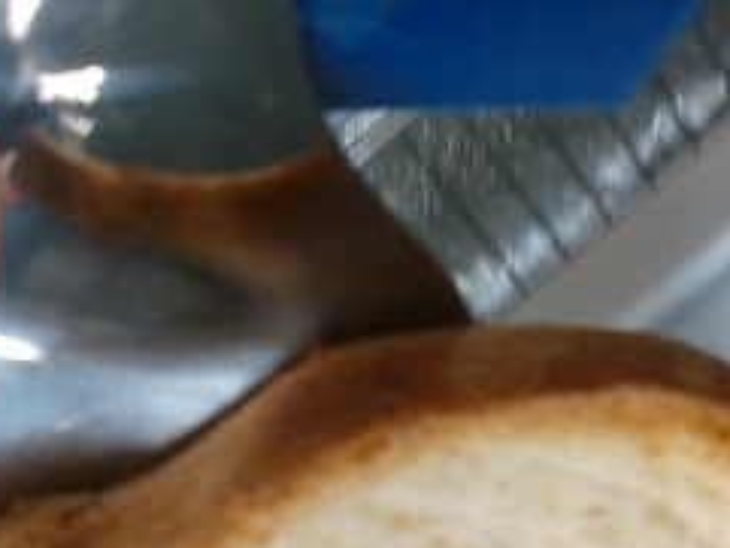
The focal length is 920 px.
Which lies at the greater depth: point (670,249) or the rack located at (592,168)?
the rack located at (592,168)
Which lies at the greater depth: point (683,140) or point (692,283)?
point (683,140)
How far back from the lens is point (601,131)? Roughly is fine. Write numbers in words.
three hundred fifty millimetres
Quick one: depth of point (489,155)? Roughly is fine. Write numbers in words.
three hundred forty-eight millimetres
Please tell me the depth of point (649,110) as seen from the camera. Roughly is fine. Write numbers in words.
three hundred forty-eight millimetres
Estimate the distance that separates point (601,131) and the rack located at (592,168). Roughly is fine. Write numbers in words.
fifteen millimetres
Say the depth of point (589,186). Roughly is fine. Write numbers in words.
three hundred fifty-nine millimetres
